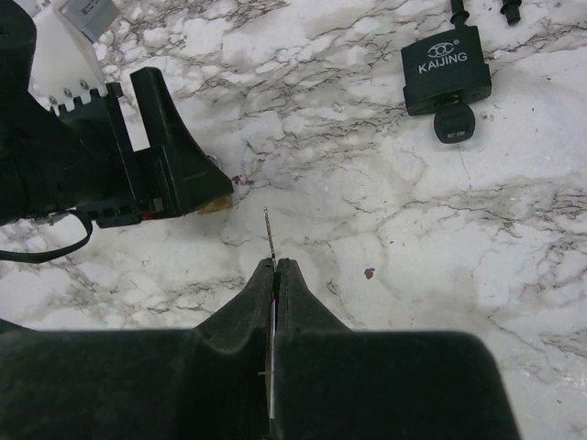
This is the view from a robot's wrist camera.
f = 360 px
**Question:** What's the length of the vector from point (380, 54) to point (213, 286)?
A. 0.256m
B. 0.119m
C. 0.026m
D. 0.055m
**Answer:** A.

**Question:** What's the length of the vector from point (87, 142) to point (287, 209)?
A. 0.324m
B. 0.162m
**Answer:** B.

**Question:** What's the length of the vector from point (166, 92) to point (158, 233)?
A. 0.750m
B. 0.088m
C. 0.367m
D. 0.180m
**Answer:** D.

